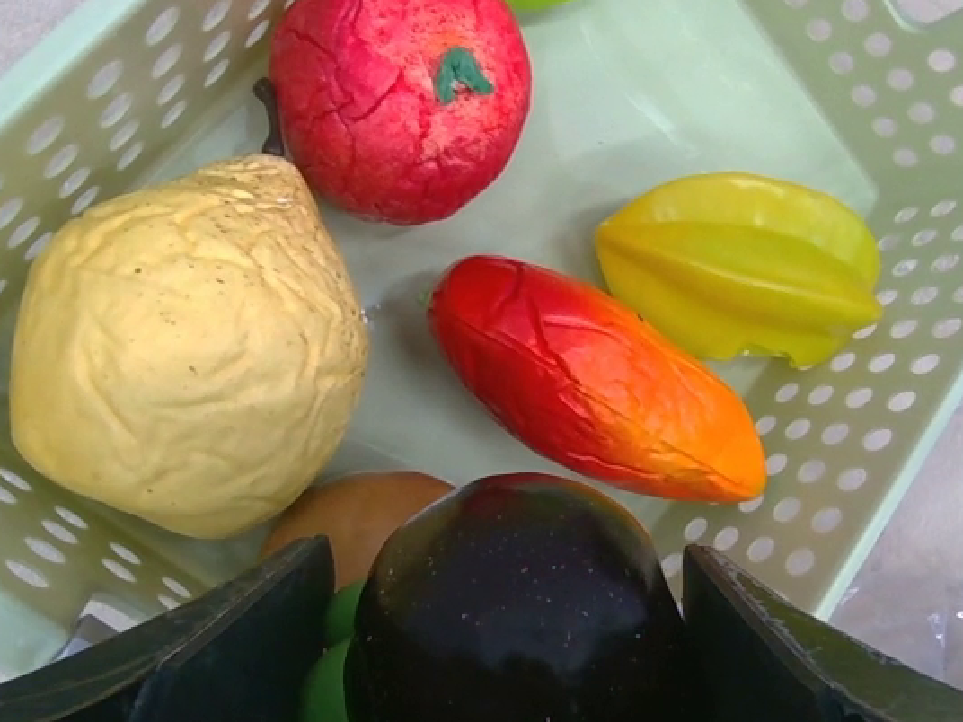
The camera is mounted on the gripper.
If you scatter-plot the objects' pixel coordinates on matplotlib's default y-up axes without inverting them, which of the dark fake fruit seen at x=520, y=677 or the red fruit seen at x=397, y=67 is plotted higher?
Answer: the dark fake fruit
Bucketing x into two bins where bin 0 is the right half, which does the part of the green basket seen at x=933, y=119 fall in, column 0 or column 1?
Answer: column 0
